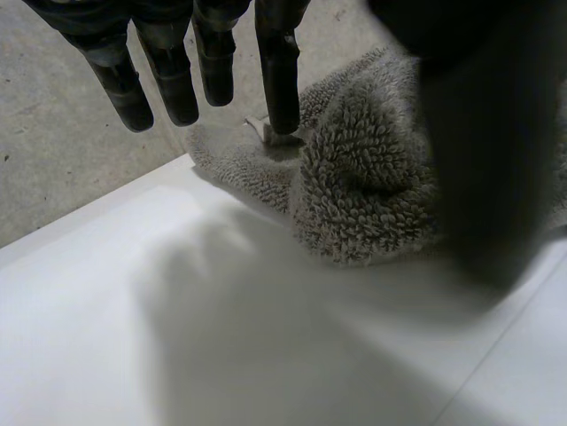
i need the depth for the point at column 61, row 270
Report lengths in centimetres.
35.5

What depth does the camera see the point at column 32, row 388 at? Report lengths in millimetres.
230

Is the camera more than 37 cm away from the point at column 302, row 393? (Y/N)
N.

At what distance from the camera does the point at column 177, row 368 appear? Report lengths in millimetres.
215

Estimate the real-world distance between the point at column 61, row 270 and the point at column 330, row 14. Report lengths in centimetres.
64.7

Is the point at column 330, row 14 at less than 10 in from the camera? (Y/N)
N.

